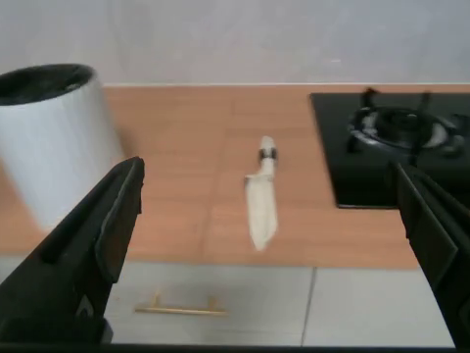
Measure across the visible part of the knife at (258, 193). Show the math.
Physical size ≈ 4.5 cm
Edge pixels: (246, 193), (274, 193)
Size in the image = 274 − 246 = 28 px
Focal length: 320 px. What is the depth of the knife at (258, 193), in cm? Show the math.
Depth = focal length × physical size ÷ size in the image = 320 × 4.5 ÷ 28 = 51.4 cm
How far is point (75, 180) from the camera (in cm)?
41.8
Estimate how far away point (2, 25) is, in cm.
85.6
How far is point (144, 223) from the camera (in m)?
0.471
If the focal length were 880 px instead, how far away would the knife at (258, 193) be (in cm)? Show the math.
Depth = focal length × physical size ÷ size in the image = 880 × 4.5 ÷ 28 = 141.4 cm
